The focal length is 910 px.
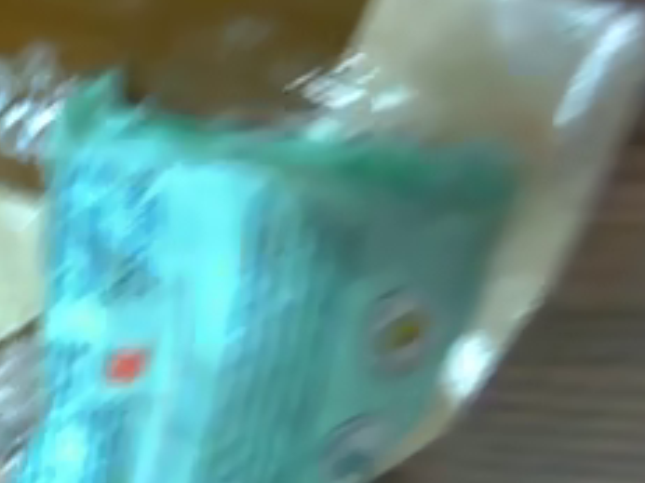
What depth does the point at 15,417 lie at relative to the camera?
16.2 centimetres

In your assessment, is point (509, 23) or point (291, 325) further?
point (509, 23)

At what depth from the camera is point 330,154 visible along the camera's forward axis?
0.453 feet

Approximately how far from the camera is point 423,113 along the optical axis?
0.513 feet

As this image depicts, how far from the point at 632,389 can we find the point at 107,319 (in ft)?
0.296

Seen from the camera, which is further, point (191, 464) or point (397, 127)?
point (397, 127)

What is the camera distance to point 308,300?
13.0 centimetres

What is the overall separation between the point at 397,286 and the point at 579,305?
4.2cm

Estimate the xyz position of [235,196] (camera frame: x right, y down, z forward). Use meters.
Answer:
(-0.013, -0.006, 0.128)

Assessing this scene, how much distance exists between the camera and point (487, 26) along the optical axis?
157mm

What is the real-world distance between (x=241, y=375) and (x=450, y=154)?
5.1 cm

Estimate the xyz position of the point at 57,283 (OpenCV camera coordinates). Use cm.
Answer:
(-4.1, 0.6, 13.6)

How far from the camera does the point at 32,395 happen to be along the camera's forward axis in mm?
161

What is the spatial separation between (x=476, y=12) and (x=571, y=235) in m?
0.041

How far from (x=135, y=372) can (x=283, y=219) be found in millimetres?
32

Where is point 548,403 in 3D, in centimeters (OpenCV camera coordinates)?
(3.9, 2.9, 16.6)

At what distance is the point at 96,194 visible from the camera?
13.4 cm

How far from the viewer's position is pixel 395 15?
0.157 meters

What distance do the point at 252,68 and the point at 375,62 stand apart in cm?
2.0

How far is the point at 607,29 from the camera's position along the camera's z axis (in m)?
0.155
